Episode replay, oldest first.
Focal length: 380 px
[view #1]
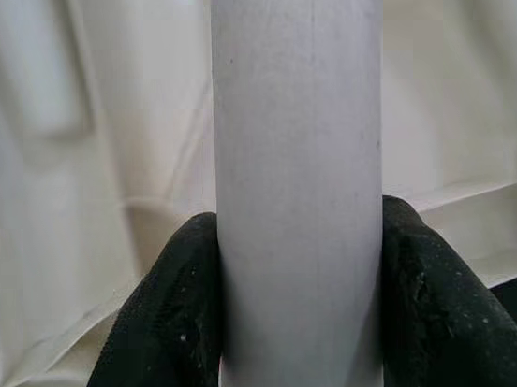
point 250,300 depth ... 71 mm
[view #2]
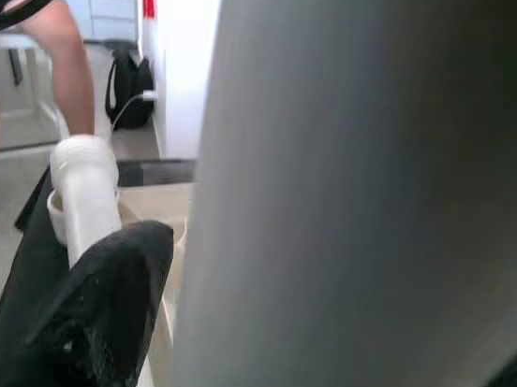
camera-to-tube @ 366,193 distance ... 50 mm
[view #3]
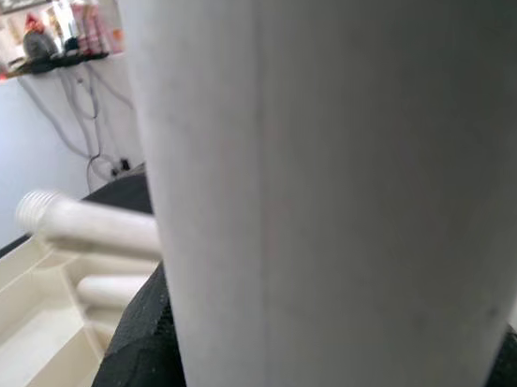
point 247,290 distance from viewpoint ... 55 mm
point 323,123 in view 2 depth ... 50 mm
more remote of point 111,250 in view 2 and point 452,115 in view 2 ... point 111,250 in view 2
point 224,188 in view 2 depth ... 67 mm
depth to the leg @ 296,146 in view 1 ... 64 mm
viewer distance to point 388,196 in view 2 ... 49 mm
